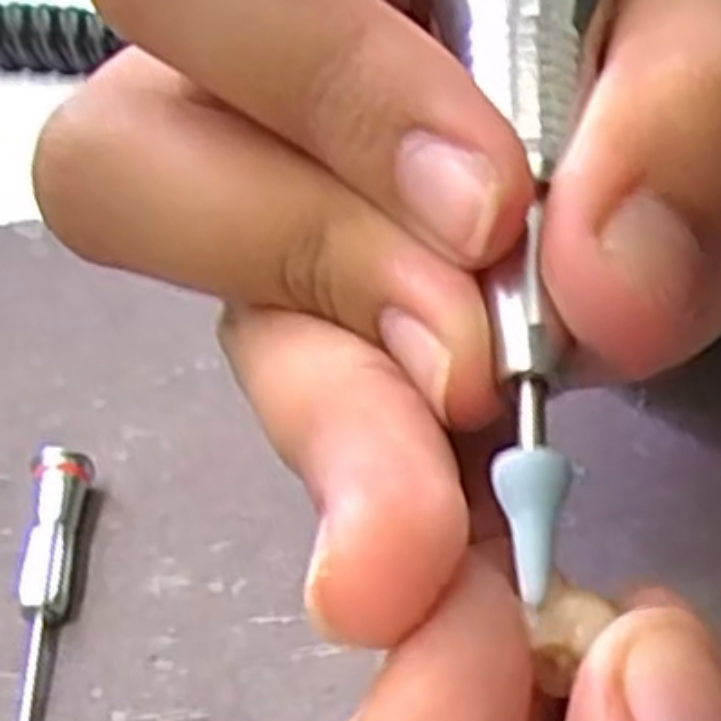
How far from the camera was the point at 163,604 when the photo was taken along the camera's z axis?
7.62 inches

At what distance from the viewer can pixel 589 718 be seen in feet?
0.291

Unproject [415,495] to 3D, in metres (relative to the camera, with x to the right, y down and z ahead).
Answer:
(0.004, 0.010, 0.091)

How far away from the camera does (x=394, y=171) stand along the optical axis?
10.7cm

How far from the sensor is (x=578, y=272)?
10.0 cm

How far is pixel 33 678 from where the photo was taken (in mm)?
184

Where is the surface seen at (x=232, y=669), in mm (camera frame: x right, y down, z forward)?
(-18, 45, 183)

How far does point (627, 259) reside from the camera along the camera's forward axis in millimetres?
100

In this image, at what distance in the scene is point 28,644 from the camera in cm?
18.8

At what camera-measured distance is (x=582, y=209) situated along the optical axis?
0.102m

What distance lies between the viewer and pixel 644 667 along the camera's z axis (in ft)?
0.297
